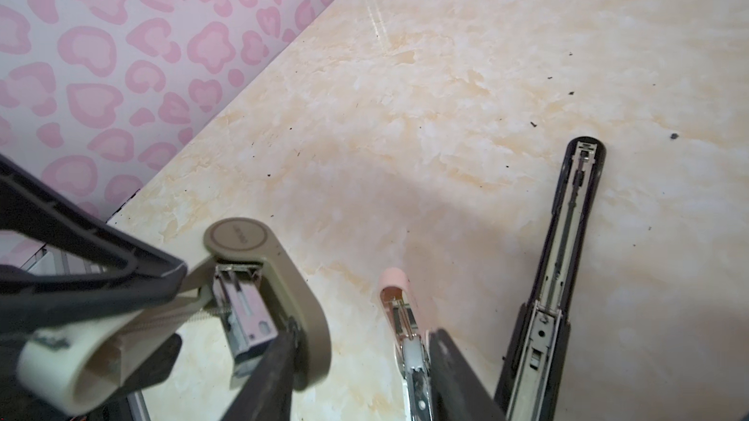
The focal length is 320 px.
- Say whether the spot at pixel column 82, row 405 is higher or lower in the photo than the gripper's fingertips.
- lower
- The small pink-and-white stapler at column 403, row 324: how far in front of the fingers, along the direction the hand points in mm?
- 99 mm
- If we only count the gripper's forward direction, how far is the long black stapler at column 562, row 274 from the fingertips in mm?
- 105 mm
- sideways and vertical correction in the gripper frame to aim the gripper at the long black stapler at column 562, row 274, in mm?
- right by 145 mm, then down by 78 mm
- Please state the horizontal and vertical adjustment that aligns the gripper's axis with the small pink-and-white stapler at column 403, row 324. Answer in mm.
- right by 35 mm, then down by 116 mm
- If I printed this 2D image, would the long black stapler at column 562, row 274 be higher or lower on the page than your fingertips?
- higher
